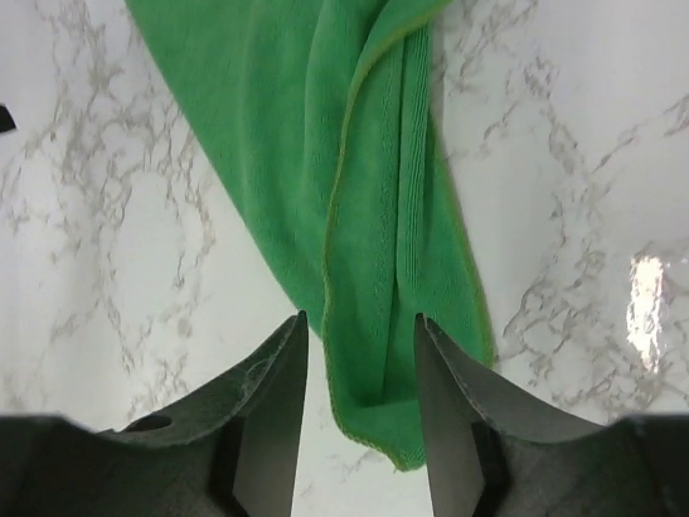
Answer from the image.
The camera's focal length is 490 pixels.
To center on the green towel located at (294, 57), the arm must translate left.
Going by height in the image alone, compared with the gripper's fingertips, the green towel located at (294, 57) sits higher.
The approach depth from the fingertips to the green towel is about 0.167 meters.
